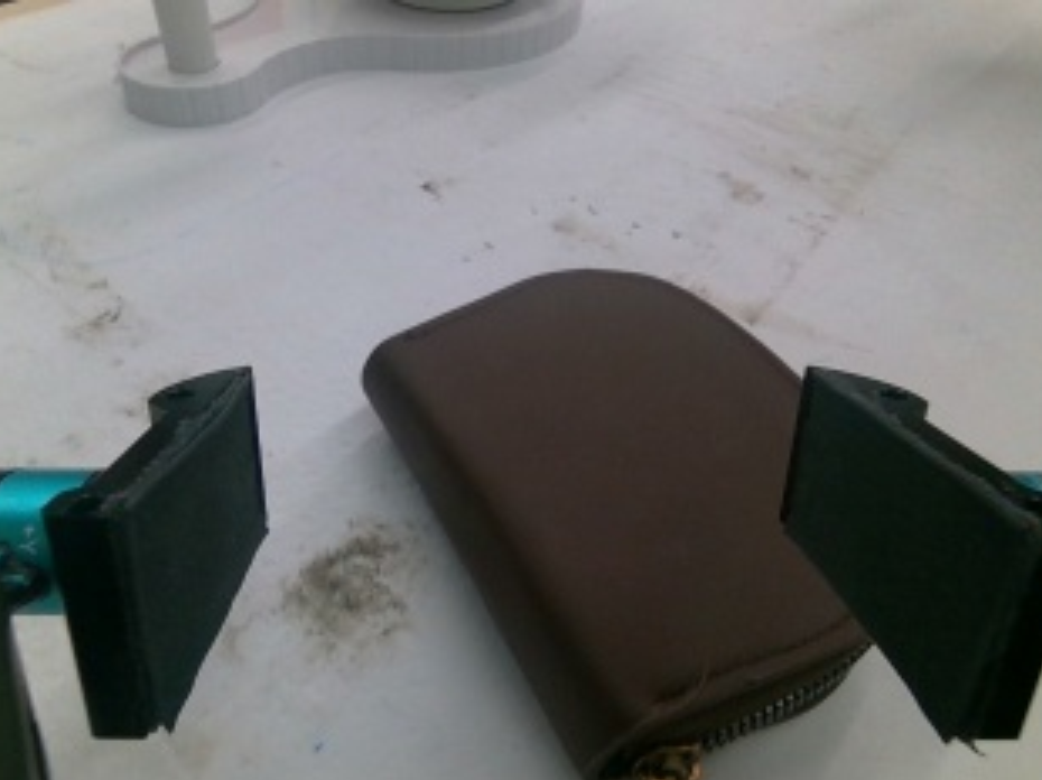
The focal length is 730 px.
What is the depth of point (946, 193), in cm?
28.2
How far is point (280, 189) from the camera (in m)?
0.259
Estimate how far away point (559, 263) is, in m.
0.237
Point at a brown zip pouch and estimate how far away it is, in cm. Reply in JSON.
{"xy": [586, 408], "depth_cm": 15.9}
